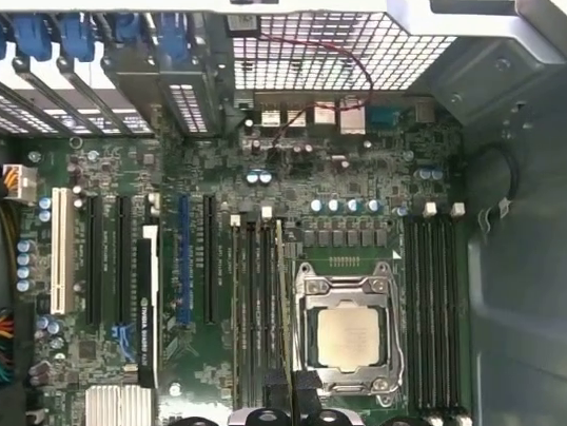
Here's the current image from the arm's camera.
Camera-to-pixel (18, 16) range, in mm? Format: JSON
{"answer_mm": 174}
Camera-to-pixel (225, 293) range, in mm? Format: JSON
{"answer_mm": 291}
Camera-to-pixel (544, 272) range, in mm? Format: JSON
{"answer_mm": 236}
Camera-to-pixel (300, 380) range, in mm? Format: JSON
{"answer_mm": 143}
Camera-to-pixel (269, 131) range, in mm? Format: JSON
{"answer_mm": 300}
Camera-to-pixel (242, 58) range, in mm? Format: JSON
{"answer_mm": 225}
